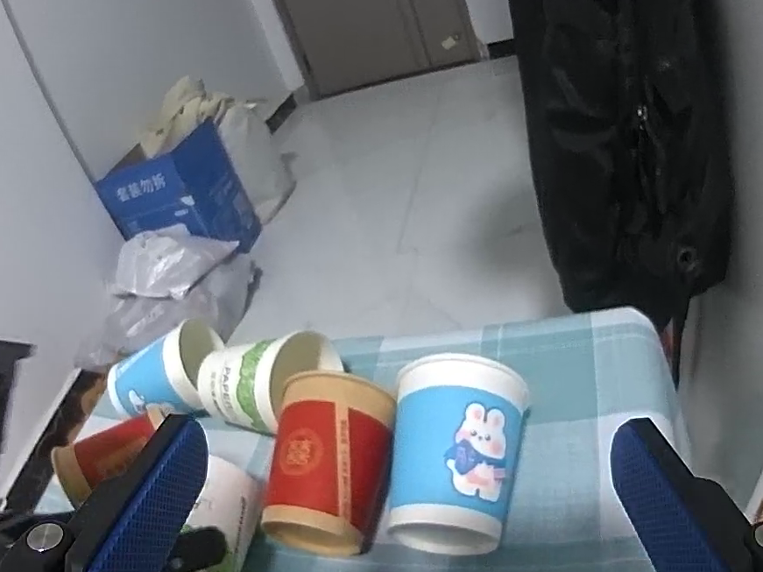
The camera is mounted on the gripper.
Q1. Which of these two is further from the camera: the blue cup at <459, 422>, the blue cardboard box?
A1. The blue cardboard box

Q2. Determine whether the blue cup at <459, 422> is narrower than 40 mm.
A2. No

Q3. Give an estimate of the distance between the blue cup at <459, 422> and the blue cardboard box at <191, 186>. Use millimetres.
A3. Approx. 1241 mm

